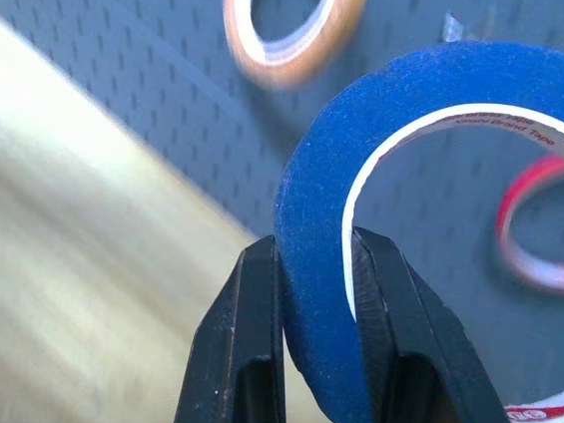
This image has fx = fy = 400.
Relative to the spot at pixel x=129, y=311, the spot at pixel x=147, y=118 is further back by 7.0cm.
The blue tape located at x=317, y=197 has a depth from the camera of 9.1cm.
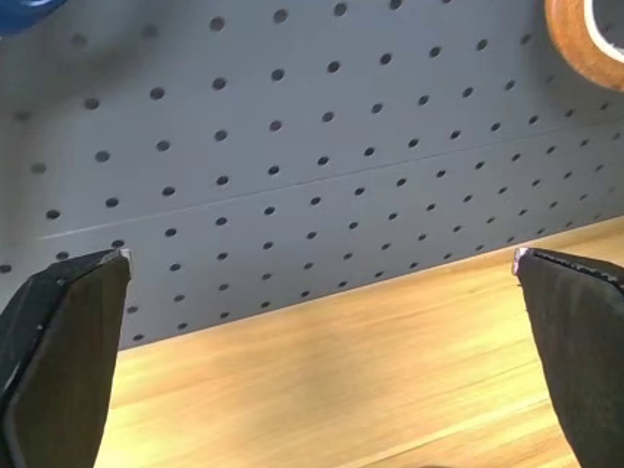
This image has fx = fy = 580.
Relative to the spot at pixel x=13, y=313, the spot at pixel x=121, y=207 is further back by 17.1cm.
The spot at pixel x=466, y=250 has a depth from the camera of 37.4cm.
